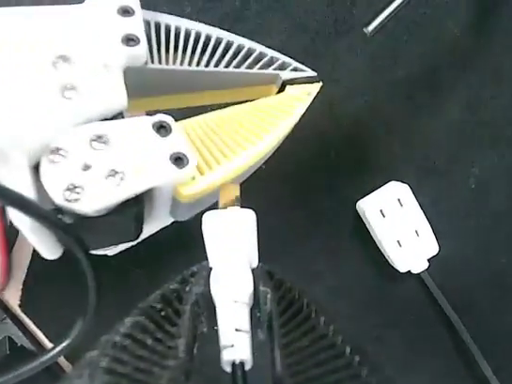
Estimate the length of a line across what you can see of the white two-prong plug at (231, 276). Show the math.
Actual size ≈ 4.8 cm
Edges: (228, 207), (235, 362)
Size in the image = √((235 - 228)² + (362 - 207)²) = 155 px
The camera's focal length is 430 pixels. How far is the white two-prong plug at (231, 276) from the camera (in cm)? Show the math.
Distance = focal length · actual size / size in the image = 430 · 4.8 / 155 = 13.3 cm
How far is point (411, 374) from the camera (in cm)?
27.7
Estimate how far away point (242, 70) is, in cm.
14.6
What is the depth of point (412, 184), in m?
0.262
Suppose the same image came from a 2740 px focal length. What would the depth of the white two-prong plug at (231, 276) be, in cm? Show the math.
Distance = focal length · actual size / size in the image = 2740 · 4.8 / 155 = 84.9 cm
